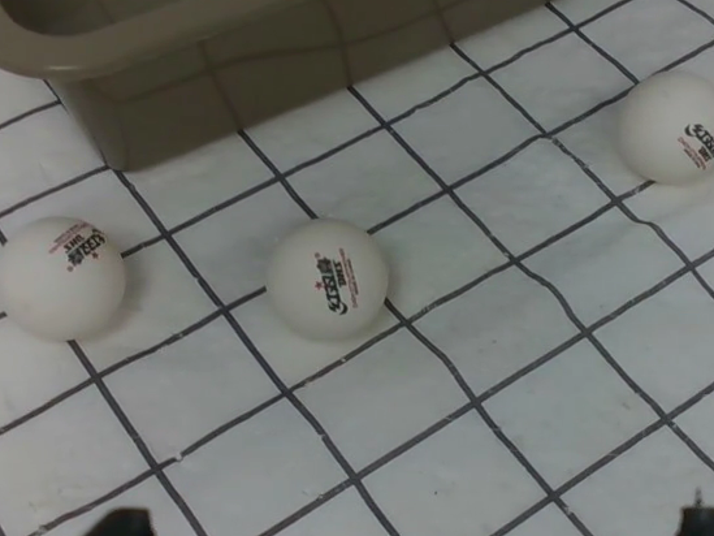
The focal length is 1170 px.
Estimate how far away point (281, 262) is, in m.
0.378
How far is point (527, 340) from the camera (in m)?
0.398
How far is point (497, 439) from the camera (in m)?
0.376
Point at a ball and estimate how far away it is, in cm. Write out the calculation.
Position in the image: (60, 260)
Edge pixels: (62, 217), (62, 341)
Apparent size = 341 − 217 = 124 px
Actual size ≈ 4.0 cm
Distance = focal length × actual size / apparent size = 1170 × 4.0 / 124 = 37.7 cm
